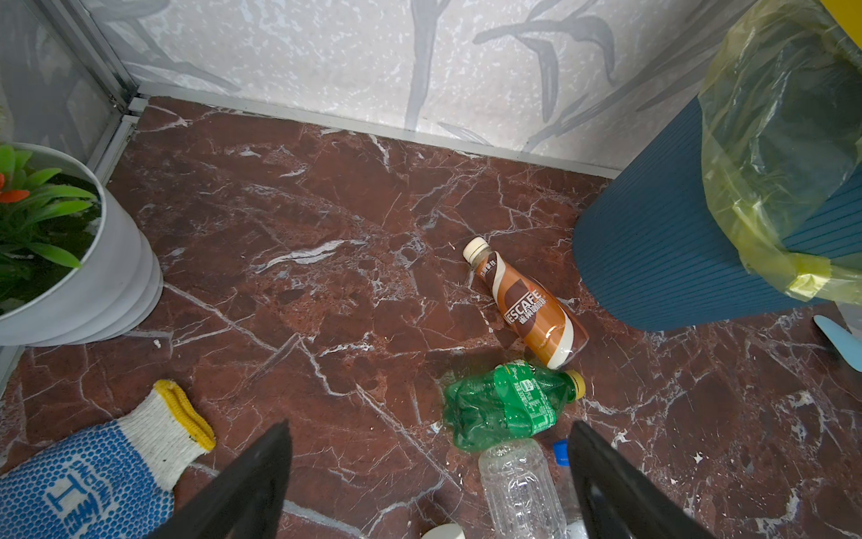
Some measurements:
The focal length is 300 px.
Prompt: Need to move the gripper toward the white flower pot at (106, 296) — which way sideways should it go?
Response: left

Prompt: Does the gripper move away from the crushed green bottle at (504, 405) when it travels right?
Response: no

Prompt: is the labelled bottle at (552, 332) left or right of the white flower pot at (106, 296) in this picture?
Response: right

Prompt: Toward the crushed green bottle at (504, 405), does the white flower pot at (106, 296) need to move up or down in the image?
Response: down

